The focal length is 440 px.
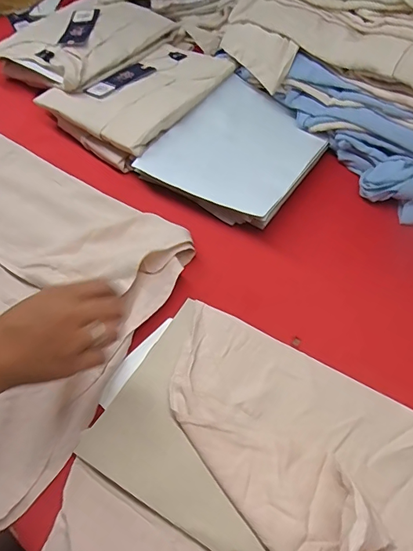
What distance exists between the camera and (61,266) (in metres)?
0.551

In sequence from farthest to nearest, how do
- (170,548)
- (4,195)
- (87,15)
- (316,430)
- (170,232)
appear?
1. (87,15)
2. (4,195)
3. (170,232)
4. (316,430)
5. (170,548)

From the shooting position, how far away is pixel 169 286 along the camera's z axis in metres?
0.517

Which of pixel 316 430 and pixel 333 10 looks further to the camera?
pixel 333 10

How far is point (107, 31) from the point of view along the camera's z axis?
0.768 m

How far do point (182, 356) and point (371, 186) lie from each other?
0.336 metres

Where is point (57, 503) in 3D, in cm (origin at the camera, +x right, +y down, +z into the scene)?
(-14.0, 21.3, 41.3)

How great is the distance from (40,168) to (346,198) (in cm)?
43.8

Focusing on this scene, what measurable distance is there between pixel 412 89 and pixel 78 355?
0.480 meters

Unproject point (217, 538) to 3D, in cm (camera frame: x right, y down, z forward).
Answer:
(1.0, 22.7, 38.1)

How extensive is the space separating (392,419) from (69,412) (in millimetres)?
322

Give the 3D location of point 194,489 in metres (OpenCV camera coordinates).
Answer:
(-0.011, 0.194, 0.400)

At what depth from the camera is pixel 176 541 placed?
38.3 centimetres

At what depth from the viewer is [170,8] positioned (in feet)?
2.749

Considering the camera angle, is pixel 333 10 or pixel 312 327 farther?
pixel 333 10

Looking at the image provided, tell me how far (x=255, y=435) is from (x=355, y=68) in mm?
463

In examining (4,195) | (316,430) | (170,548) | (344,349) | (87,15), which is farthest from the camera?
(87,15)

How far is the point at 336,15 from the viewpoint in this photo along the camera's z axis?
0.595 meters

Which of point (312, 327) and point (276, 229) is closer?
point (312, 327)

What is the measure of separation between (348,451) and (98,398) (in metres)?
0.252

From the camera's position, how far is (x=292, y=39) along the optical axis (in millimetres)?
617

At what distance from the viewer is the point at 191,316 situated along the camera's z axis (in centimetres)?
50.0

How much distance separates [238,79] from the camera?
27.68 inches
